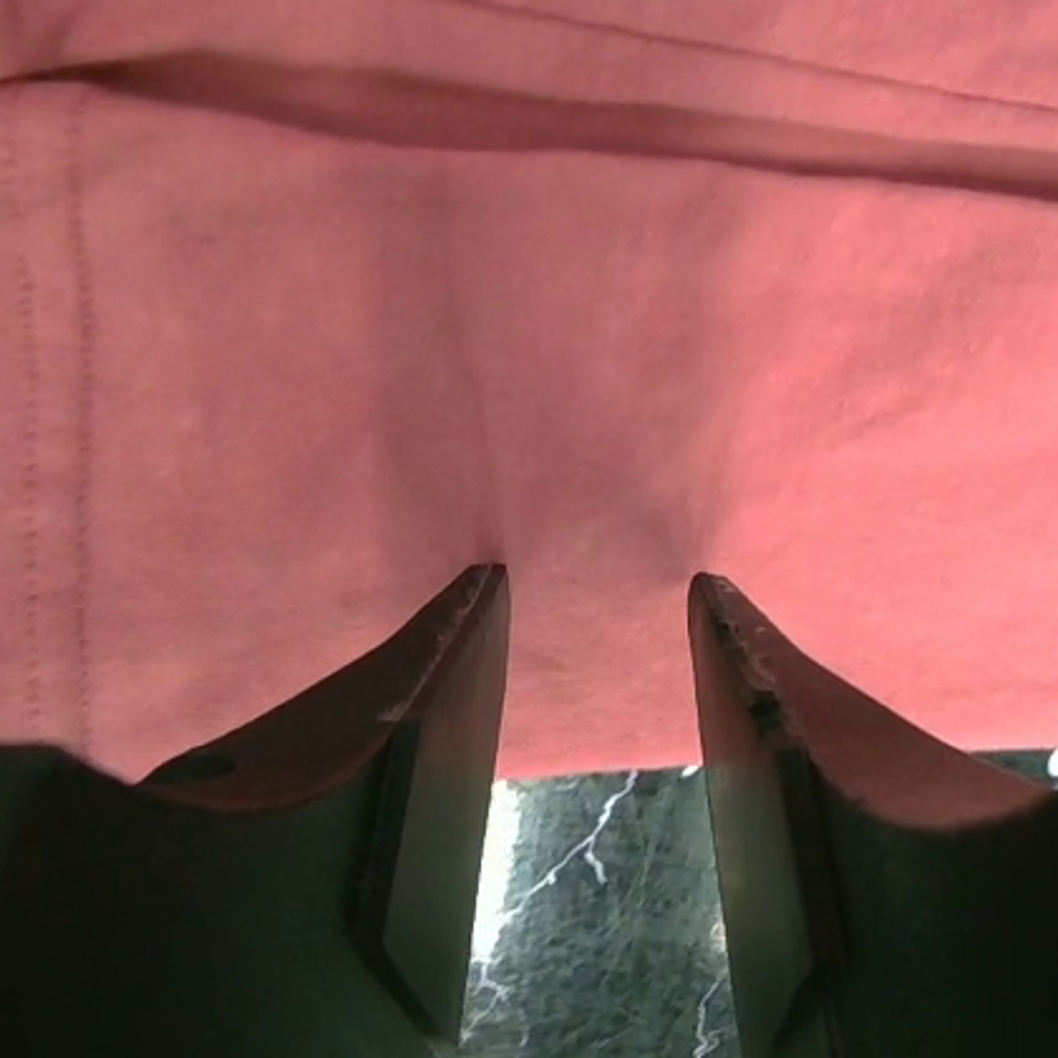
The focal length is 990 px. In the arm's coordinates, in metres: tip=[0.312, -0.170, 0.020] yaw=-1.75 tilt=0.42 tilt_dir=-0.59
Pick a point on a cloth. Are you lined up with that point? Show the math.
Cloth: pixel (900, 243)
Where the gripper would land: (589, 570)
Error right in the picture ≈ 0.044 m
Error up in the picture ≈ 0.052 m
Picture right, in the arm's axes = (cos(yaw), sin(yaw)) = (cos(-1.75), sin(-1.75)) = (-0.178, -0.984)
Picture up, in the arm's axes = (-sin(yaw), cos(yaw)) = (0.984, -0.178)
Move = error right * picture right + error up * picture up = 0.044 * (-0.178, -0.984) + 0.052 * (0.984, -0.178) = (0.043, -0.053) m
New position = tip + move = (0.312, -0.170) + (0.043, -0.053) = (0.355, -0.223) m
Length of the move = sqrt(0.043^2 + (-0.053)^2) = 0.068 m
Lined up (within 0.02 m)? 0.068 >= 0.02, so no
